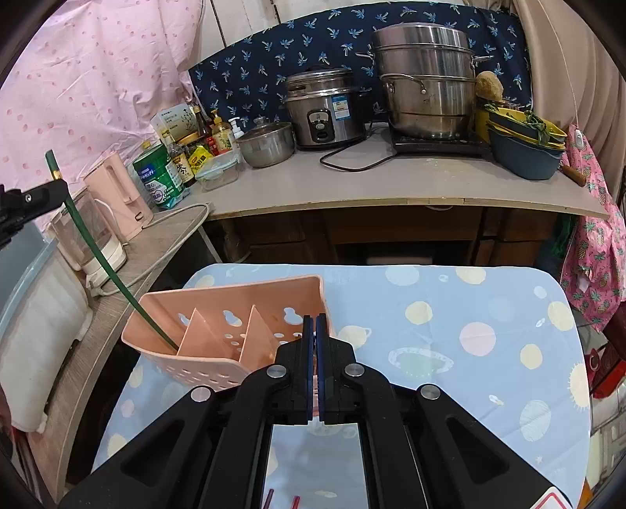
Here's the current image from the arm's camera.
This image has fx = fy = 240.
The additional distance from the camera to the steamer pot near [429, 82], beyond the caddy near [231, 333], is 6.8 inches.
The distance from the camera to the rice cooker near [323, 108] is 23.4 inches.
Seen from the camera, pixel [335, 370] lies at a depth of 3.2 inches.
